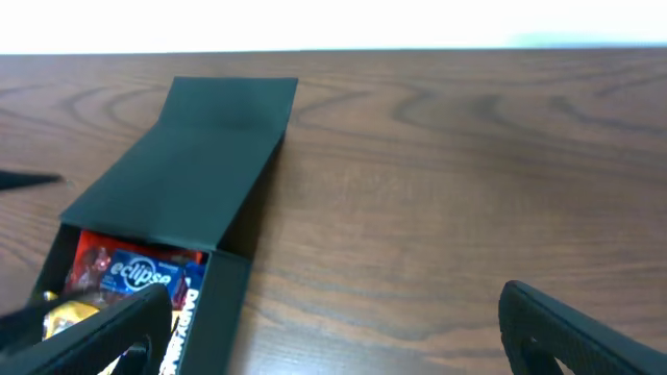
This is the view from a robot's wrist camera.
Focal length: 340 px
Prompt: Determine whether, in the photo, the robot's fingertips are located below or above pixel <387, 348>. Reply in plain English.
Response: In the photo, the robot's fingertips are above pixel <387, 348>.

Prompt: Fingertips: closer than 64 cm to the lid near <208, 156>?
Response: Yes

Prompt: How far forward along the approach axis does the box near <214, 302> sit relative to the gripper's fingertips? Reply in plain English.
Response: The along-axis distance from the fingertips to the box near <214, 302> works out to 0.17 m.

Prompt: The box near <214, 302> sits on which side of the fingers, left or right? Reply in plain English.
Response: With the gripper as reference, the box near <214, 302> sits to the left.

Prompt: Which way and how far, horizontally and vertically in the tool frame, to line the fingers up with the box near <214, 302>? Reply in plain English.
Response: In the tool frame, pointing the fingers straight at the box near <214, 302> calls for a shift of 0.11 m left and 0.16 m down.

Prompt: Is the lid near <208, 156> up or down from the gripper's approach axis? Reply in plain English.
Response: In the gripper's own frame, the vertical direction toward the lid near <208, 156> is down.

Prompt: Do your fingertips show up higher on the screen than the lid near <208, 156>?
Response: No.

